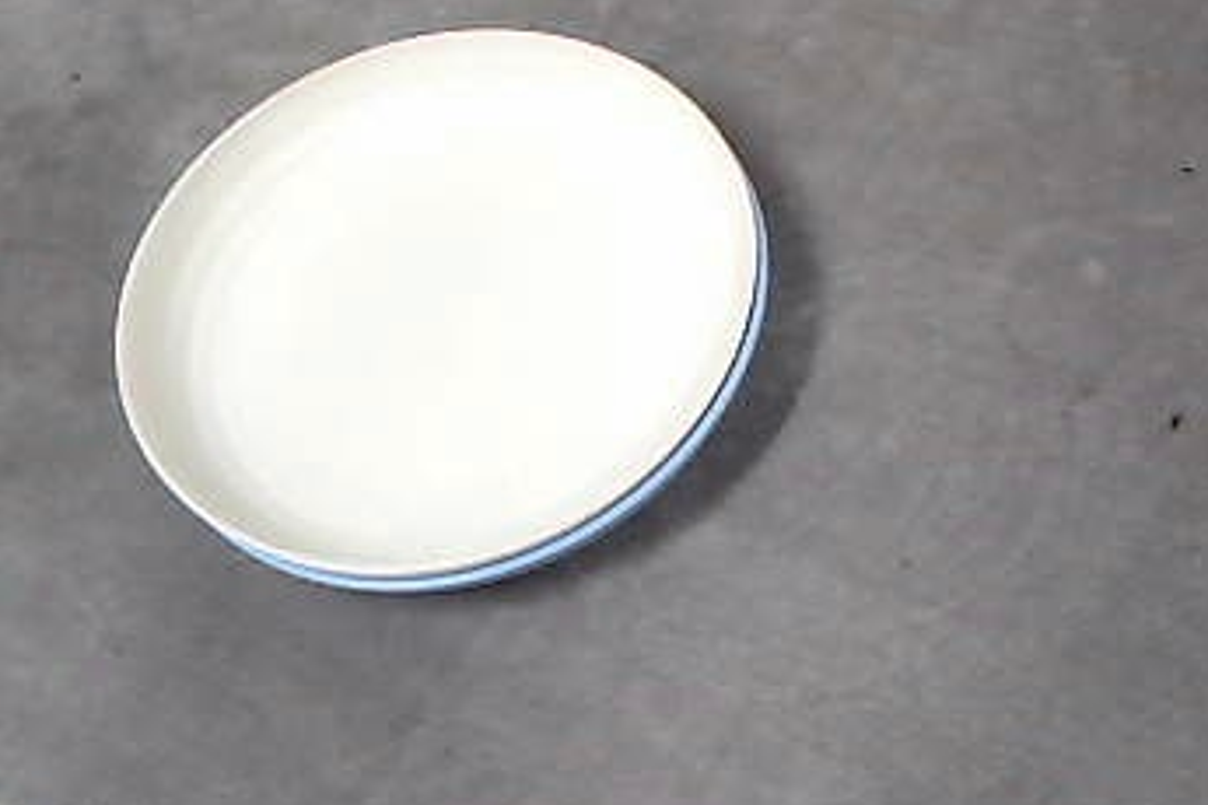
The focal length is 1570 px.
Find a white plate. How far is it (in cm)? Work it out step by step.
Position in the image: (439, 309)
Endpoints: (172, 489), (711, 130)
Size in pixels = √((711 − 172)² + (489 − 130)²) = 648 px
Physical size ≈ 19.9 cm
Distance from the camera = focal length × physical size / size in pixels = 1570 × 19.9 / 648 = 48.2 cm
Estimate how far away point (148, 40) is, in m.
0.631
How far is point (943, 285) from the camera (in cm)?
46.8
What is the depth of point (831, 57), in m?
0.525
